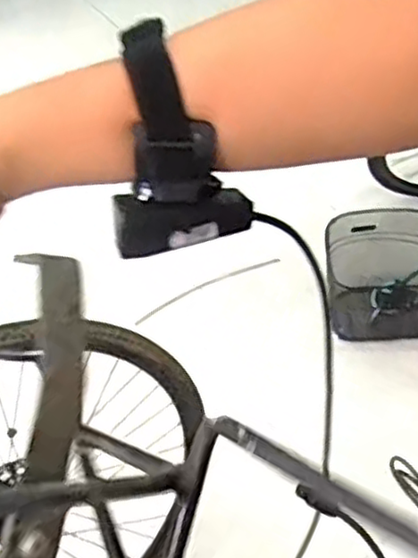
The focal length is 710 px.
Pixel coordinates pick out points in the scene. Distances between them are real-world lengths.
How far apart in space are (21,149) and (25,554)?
16.4 cm

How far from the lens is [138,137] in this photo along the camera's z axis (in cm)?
31.3

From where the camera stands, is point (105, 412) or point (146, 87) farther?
point (105, 412)

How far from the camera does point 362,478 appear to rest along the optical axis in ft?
5.659

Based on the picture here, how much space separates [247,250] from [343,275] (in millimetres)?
270

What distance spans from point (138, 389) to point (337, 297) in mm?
748

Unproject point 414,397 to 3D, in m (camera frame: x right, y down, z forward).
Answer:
(0.495, 0.285, 1.710)

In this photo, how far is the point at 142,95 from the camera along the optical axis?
0.308 m

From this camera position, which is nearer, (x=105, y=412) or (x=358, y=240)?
(x=105, y=412)

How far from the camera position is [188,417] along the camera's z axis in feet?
4.143

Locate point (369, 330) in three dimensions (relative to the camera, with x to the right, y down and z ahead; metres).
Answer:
(0.412, 0.133, 1.829)

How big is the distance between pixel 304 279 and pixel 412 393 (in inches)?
17.37

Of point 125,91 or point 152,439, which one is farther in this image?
point 152,439

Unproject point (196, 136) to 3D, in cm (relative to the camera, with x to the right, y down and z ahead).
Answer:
(-0.6, -6.3, 31.4)

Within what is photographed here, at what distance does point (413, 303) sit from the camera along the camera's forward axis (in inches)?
70.54

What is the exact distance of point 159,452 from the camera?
4.311ft

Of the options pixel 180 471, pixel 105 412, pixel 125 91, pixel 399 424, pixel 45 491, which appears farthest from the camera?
pixel 399 424

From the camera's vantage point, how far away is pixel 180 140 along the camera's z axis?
1.028 feet

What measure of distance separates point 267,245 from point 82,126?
162.2 centimetres

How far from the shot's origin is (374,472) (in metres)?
1.708

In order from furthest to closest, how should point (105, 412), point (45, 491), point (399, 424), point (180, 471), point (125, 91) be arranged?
1. point (399, 424)
2. point (105, 412)
3. point (125, 91)
4. point (180, 471)
5. point (45, 491)

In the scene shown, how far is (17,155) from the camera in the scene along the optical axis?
31.3cm

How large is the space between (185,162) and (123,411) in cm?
97.3
